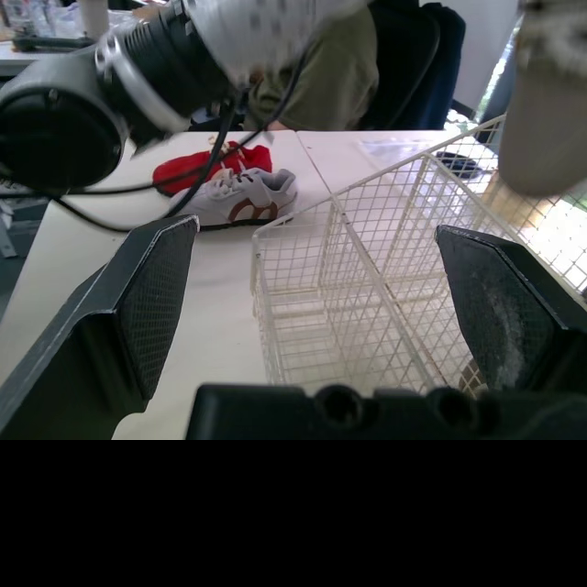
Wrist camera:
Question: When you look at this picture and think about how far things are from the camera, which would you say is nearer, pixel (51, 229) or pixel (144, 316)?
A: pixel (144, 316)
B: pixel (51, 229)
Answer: A: pixel (144, 316)

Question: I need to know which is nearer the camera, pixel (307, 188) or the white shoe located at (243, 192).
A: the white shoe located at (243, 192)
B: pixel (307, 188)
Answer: A: the white shoe located at (243, 192)

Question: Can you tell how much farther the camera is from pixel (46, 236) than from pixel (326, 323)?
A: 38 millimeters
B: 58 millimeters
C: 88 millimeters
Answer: B: 58 millimeters

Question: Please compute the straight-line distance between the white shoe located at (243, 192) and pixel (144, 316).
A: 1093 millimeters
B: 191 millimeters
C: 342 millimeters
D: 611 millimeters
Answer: C: 342 millimeters

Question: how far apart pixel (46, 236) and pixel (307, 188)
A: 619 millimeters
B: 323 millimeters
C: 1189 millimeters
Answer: B: 323 millimeters

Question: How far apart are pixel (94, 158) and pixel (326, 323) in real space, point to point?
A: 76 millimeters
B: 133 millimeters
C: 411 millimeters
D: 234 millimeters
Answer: D: 234 millimeters

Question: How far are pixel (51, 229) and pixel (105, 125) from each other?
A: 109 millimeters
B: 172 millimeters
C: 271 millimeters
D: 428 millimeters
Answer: C: 271 millimeters

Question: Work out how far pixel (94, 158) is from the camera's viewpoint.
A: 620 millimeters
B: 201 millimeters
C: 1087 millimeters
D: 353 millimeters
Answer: B: 201 millimeters

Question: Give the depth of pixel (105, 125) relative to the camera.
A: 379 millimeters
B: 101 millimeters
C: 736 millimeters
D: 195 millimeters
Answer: D: 195 millimeters

